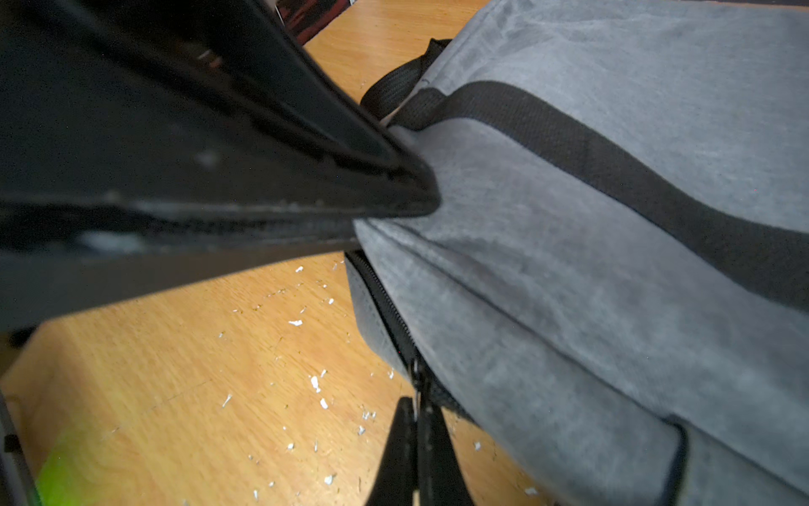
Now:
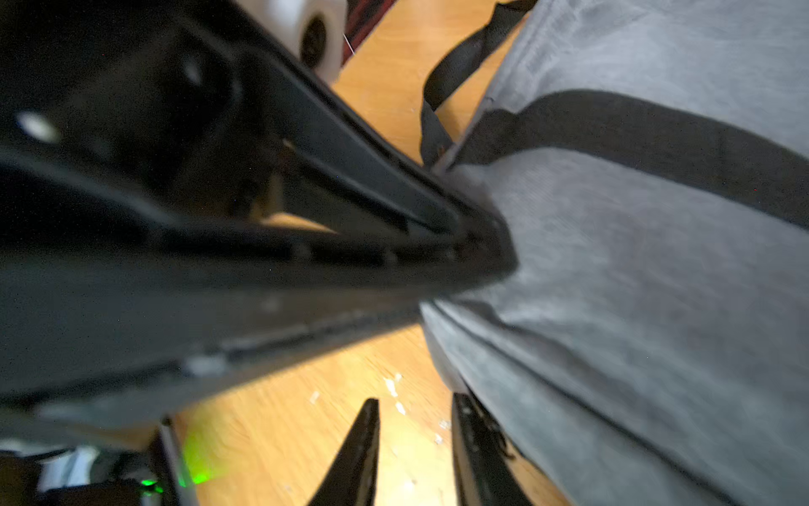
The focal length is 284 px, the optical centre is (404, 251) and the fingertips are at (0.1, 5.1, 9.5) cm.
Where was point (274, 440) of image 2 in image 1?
[172, 452]
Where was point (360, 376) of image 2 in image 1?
[282, 375]
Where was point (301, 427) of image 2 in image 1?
[208, 434]
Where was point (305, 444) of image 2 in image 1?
[211, 452]
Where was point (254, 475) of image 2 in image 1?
[141, 495]
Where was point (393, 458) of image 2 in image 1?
[313, 455]
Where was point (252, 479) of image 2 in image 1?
[138, 500]
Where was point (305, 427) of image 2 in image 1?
[213, 434]
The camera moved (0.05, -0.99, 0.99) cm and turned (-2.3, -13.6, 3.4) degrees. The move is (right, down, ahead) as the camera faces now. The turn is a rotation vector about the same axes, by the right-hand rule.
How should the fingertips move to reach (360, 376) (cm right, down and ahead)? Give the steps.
Same point in image 1: (282, 375)
Lens distortion: small
Without the rotation = (282, 375) rotated by (2.3, 13.6, -3.4) degrees = (363, 359)
Parallax in y = 359 - 376 = -17 px
Pixels from centre = 359 - 251 = 108 px
Depth = (focal length * move down - pixels from centre * move ahead) / parallax = (284 * (-0.99) - 108 * 0.99) / (-17) = (-281.16 - 106.92) / (-17) = -388.08 / (-17) = 22.8 cm
Right of the camera: about -3.6 cm
Down from the camera: about 9.4 cm
From the fingertips = (right, down, depth) - fingertips = (-3.6, 9.4, 22.8) - (0.1, 5.1, 9.5) = (-3.7, 4.3, 13.3) cm
Would the fingertips close on that exact spot? no
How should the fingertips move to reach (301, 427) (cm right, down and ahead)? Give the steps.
Same point in image 1: (208, 434)
Lens distortion: small
Without the rotation = (208, 434) rotated by (2.3, 13.6, -3.4) degrees = (307, 407)
Parallax in y = 407 - 427 = -20 px
Pixels from centre = 407 - 251 = 156 px
Depth = (focal length * move down - pixels from centre * move ahead) / parallax = (284 * (-0.99) - 156 * 0.99) / (-20) = (-281.16 - 154.44) / (-20) = -435.6 / (-20) = 21.8 cm
Right of the camera: about -7.9 cm
Down from the camera: about 12.6 cm
From the fingertips = (right, down, depth) - fingertips = (-7.9, 12.6, 21.8) - (0.1, 5.1, 9.5) = (-8.0, 7.5, 12.3) cm
Would the fingertips close on that exact spot? no
